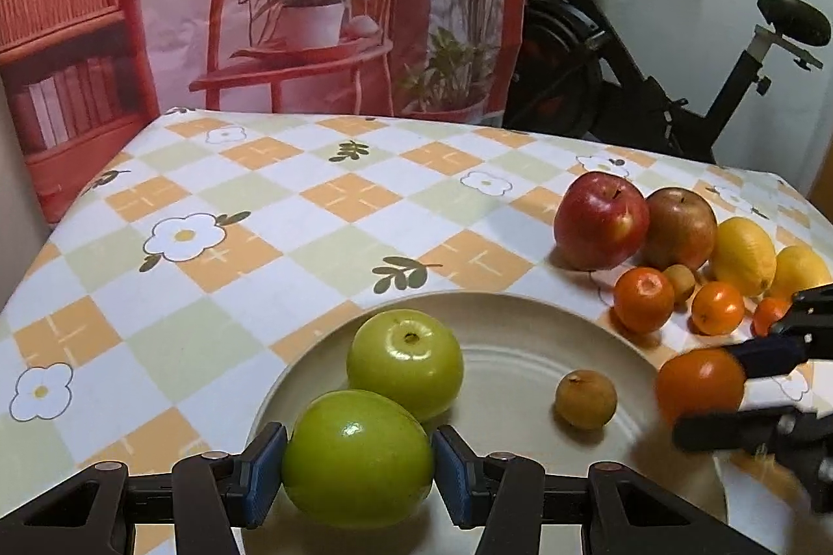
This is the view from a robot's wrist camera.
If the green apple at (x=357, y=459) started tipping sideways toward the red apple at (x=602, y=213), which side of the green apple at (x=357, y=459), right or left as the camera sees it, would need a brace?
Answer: Right
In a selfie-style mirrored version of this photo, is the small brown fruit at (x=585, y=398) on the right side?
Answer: No
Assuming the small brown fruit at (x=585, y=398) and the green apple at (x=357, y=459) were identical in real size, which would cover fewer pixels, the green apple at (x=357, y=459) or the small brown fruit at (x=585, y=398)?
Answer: The small brown fruit
